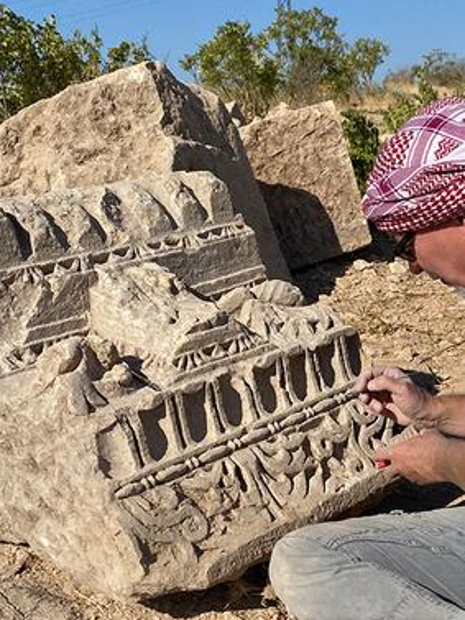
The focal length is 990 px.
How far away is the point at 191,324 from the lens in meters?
3.51

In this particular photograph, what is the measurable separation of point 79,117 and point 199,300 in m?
2.19

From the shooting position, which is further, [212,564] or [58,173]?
[58,173]

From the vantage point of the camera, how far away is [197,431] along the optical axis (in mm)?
3342

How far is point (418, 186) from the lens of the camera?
8.13 feet

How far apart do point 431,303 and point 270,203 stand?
1387 mm

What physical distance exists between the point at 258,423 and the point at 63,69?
21.8ft

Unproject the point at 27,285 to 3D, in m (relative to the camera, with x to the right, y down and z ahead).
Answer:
(-0.73, -0.08, 3.66)

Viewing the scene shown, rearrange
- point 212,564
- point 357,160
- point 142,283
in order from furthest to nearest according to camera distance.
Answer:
point 357,160 > point 142,283 > point 212,564

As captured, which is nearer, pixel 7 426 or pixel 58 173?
pixel 7 426

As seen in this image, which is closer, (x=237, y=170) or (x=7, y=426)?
(x=7, y=426)

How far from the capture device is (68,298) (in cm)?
373

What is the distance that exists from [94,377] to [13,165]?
260 cm

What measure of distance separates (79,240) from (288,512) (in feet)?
4.40

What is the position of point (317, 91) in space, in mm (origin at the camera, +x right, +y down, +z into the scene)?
(1250, -3108, 14695)

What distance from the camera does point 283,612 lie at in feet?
10.7

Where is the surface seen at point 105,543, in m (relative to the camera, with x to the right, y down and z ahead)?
(-0.39, 0.71, 3.01)

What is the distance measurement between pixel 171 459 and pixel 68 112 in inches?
115

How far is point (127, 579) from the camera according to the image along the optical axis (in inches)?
116

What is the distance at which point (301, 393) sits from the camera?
3628 mm

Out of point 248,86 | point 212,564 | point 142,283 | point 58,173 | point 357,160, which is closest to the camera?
point 212,564

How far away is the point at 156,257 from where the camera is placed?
3998 mm

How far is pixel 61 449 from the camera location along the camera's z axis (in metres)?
3.15
